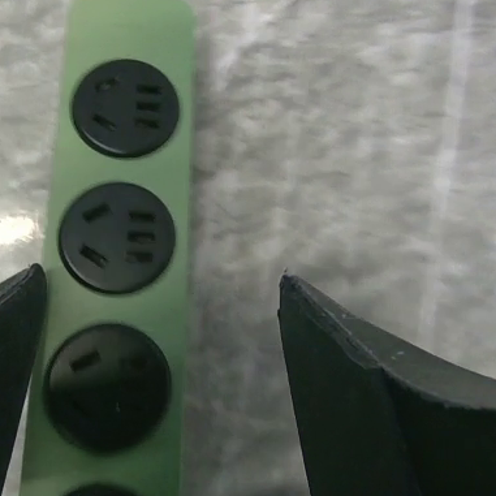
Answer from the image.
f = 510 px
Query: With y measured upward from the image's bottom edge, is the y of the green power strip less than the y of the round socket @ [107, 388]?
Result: yes
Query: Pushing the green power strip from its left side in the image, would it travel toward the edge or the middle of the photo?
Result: the middle
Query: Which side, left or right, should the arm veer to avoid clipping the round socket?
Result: right
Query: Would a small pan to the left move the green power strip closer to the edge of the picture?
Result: no
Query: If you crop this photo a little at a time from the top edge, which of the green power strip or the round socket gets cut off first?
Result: the round socket
